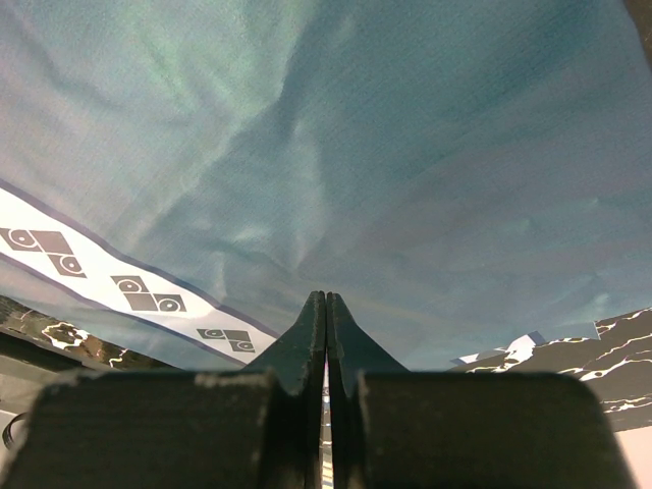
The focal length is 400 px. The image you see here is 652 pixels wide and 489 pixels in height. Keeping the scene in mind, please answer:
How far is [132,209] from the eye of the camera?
0.556 feet

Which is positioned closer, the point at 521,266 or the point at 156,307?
the point at 521,266

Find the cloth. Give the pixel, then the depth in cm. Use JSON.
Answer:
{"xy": [409, 154], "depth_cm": 14.3}

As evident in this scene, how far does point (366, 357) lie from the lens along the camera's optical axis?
87 mm

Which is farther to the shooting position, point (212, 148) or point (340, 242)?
point (340, 242)

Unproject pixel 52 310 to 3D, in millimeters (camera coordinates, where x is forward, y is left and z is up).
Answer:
(230, 162, -36)

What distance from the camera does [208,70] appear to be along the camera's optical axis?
124 mm

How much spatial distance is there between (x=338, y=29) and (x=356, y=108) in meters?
0.03

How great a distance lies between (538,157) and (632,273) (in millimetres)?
91

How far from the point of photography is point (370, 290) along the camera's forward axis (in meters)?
0.20

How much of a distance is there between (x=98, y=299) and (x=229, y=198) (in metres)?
0.12

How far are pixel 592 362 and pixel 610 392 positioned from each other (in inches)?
2.15

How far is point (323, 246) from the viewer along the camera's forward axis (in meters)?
0.18

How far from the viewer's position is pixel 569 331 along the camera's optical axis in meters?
0.22

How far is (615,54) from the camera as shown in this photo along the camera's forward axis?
11.5cm

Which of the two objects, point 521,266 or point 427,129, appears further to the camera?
point 521,266

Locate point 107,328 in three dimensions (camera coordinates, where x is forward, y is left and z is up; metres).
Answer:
(0.242, 0.136, -0.049)

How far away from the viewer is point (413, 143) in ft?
0.46
